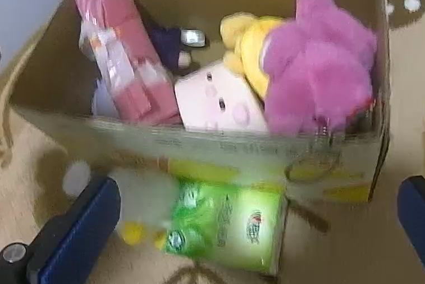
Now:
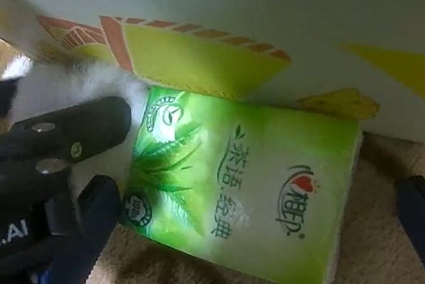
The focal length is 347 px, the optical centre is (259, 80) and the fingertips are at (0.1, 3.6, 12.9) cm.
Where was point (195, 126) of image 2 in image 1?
[205, 198]
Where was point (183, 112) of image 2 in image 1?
[199, 191]
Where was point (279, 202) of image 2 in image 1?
[247, 228]
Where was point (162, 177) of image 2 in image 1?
[190, 222]
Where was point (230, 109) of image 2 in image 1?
[222, 189]
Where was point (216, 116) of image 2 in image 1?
[215, 192]
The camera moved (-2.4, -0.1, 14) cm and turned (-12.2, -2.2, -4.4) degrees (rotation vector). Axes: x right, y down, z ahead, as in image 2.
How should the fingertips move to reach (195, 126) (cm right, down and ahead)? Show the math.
In image 1: (205, 198)
Lens distortion: too large to triangulate
Depth ≈ 11.2 cm
Right of the camera = (x − centre x) × depth ÷ focal length = (195 − 259) × 11.2 ÷ 347 = -2.1 cm
Down from the camera = (y − centre y) × depth ÷ focal length = (126 − 80) × 11.2 ÷ 347 = 1.5 cm
Offset = (right, down, depth) − fingertips = (-2.1, 1.5, 11.2) − (0.1, 3.6, 12.9) = (-2.2, -2.1, -1.7) cm
Between the fingers? no
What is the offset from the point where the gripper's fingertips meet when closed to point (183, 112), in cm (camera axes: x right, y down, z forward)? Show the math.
In image 1: (199, 191)
Lens distortion: too large to triangulate
Depth ≈ 11.4 cm
Right of the camera = (x − centre x) × depth ÷ focal length = (183 − 259) × 11.4 ÷ 347 = -2.5 cm
Down from the camera = (y − centre y) × depth ÷ focal length = (112 − 80) × 11.4 ÷ 347 = 1.1 cm
Offset = (right, down, depth) − fingertips = (-2.5, 1.1, 11.4) − (0.1, 3.6, 12.9) = (-2.6, -2.5, -1.5) cm
Between the fingers? no
